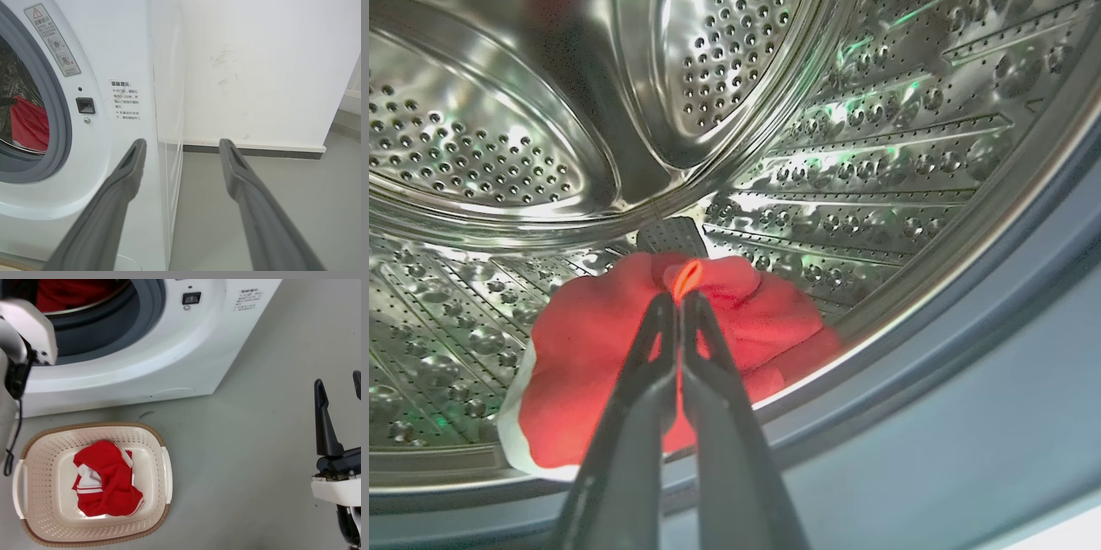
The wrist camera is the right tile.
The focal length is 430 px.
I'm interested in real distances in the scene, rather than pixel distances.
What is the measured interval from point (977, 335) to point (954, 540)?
0.261 ft

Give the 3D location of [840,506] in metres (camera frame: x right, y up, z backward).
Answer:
(0.045, -0.099, -0.188)

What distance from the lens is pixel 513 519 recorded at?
16.7 cm

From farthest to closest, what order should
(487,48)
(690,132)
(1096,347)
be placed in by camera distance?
(690,132)
(487,48)
(1096,347)

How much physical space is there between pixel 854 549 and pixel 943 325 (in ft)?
0.33

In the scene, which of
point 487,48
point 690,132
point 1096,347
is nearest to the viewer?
point 1096,347

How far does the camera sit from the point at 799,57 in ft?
1.26

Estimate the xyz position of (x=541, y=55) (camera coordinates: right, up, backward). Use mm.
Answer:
(-153, 174, -327)

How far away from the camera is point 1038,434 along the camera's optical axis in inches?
6.37

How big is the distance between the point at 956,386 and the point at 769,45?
12.54 inches

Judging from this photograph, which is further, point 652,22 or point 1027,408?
point 652,22

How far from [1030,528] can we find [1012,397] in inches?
1.74

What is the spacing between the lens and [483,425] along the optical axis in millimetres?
199

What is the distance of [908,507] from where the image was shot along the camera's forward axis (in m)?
0.18

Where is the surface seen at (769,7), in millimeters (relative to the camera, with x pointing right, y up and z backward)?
(28, 222, -362)

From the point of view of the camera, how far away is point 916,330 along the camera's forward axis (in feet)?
0.68

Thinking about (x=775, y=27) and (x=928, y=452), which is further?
(x=775, y=27)

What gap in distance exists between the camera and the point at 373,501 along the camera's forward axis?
13.9 centimetres

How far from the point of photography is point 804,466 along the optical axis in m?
0.20

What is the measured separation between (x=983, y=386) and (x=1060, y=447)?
0.03 m

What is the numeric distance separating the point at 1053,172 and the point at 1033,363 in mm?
73

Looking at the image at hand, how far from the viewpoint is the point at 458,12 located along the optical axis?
28.7 cm

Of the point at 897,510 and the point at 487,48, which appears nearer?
the point at 897,510
